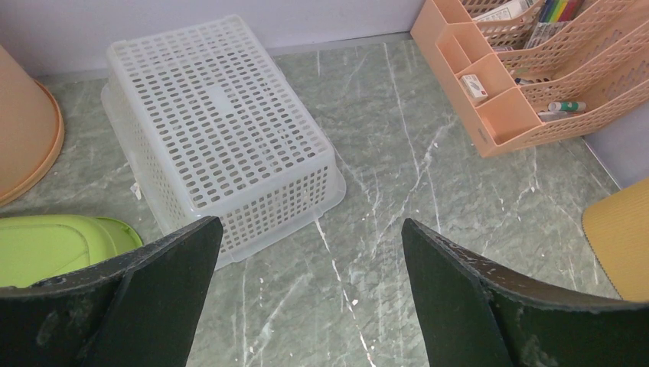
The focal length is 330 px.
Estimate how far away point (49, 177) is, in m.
0.438
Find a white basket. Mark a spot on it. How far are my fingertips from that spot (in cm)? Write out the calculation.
Where the fingertips would meet: at (310, 224), depth ≈ 14.9 cm
White basket: at (228, 149), depth ≈ 39.6 cm
Ahead = object depth − fingertip depth = 39.6 − 14.9 = 24.7 cm
Right of the fingertips ≈ -10.8 cm
Down from the fingertips ≈ -6.1 cm
Distance = √(ahead² + right² + down²) = √(24.7² + (-10.8)² + (-6.1)²) = 27.6 cm
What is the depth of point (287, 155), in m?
0.408
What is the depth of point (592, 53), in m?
0.674
